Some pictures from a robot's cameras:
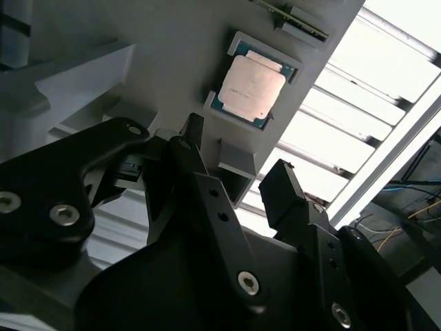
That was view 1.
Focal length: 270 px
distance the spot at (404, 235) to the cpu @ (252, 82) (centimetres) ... 157.2
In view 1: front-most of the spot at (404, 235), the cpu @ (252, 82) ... cpu @ (252, 82)
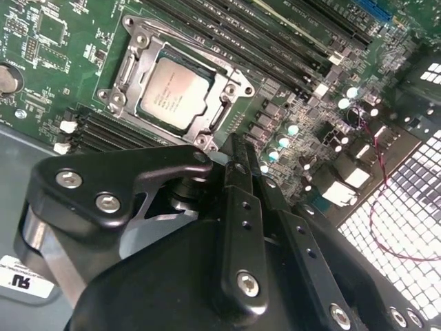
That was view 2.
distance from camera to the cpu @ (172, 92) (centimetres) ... 20.1
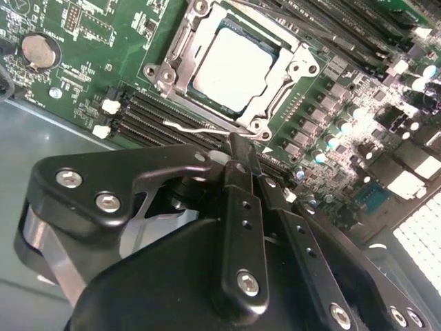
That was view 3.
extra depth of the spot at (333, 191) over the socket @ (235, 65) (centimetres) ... 6.1
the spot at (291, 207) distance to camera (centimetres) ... 11.8
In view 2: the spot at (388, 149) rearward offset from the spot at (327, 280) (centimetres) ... 13.9
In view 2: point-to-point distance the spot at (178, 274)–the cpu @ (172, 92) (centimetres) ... 15.9
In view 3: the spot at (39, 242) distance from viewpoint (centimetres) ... 7.2
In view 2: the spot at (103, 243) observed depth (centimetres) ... 6.8
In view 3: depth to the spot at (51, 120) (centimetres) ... 19.8
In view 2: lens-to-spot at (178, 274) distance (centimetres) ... 6.5
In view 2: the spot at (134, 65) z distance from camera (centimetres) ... 19.4
